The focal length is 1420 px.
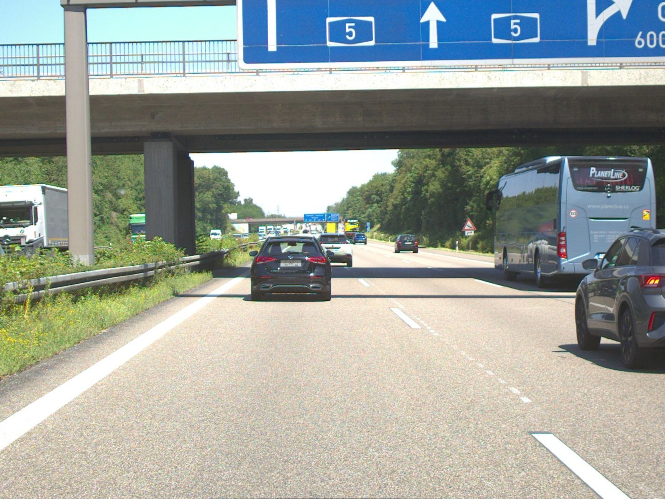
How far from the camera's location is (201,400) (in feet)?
42.2

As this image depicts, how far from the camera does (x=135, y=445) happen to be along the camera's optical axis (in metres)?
10.2

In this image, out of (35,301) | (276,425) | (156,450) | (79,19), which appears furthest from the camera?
(79,19)

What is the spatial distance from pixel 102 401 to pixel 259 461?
3655 millimetres

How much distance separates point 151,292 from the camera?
28.7 metres

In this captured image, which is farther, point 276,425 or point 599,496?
point 276,425

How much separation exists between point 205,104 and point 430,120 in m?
7.68

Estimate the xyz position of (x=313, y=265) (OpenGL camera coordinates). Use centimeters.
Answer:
(-39, -32, -2913)

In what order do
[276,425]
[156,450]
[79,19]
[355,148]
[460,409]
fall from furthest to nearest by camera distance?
[355,148] → [79,19] → [460,409] → [276,425] → [156,450]

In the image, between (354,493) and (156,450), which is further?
(156,450)

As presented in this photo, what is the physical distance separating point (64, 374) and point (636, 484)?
314 inches

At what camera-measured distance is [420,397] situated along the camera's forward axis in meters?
13.2

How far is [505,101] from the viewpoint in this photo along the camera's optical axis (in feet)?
159

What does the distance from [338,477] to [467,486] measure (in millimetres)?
829

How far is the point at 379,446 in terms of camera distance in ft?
33.4

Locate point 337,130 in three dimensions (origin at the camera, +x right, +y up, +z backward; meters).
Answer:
(0.17, 4.15, -49.96)

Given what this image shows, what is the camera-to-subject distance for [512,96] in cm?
4813

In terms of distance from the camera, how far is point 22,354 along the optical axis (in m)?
15.4

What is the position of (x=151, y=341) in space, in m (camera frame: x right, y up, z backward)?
(-2.48, -1.26, -19.54)

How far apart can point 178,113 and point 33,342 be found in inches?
1313

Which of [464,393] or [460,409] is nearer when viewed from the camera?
[460,409]

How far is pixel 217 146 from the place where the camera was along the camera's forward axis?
56462 millimetres

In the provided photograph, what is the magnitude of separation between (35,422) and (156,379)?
3.43 m
